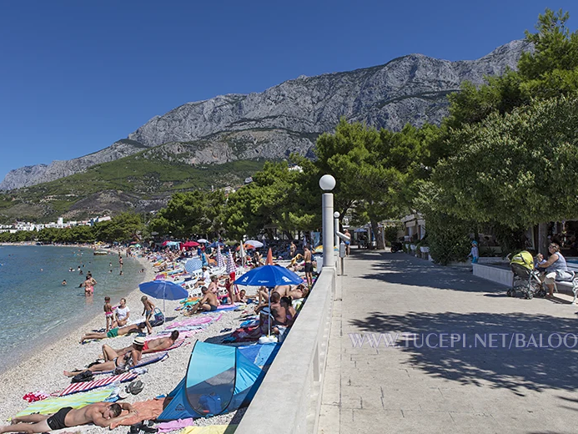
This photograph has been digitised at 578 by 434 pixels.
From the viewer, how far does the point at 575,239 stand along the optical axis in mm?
18294

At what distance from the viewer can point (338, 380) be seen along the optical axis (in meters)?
4.18

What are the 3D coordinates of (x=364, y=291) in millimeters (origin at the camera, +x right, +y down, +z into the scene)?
(1828, 1824, 9972)

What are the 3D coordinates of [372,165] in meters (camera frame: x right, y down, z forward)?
(5.25, -3.23, 25.75)

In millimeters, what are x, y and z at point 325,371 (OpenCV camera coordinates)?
(396, 1679, 4422)

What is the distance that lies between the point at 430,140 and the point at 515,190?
331 inches

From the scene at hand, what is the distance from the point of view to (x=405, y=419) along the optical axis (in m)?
3.29

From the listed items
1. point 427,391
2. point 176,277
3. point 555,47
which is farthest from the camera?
point 176,277

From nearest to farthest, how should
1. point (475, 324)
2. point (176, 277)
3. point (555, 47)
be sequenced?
point (475, 324) < point (555, 47) < point (176, 277)

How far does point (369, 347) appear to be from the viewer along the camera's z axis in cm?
525

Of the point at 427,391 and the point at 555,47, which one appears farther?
the point at 555,47

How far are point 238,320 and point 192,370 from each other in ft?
21.2

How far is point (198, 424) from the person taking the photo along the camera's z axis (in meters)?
5.21

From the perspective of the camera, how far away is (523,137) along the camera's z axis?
436 inches

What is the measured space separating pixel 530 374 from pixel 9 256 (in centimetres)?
9193

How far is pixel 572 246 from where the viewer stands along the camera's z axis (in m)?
17.6

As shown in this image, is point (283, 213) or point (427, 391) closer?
point (427, 391)

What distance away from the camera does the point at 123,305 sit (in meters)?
13.3

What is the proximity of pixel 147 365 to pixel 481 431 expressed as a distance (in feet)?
23.7

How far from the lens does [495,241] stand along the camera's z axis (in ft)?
66.3

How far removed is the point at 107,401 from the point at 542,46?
55.0ft

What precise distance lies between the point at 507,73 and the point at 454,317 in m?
11.9

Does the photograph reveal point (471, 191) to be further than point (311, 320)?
Yes
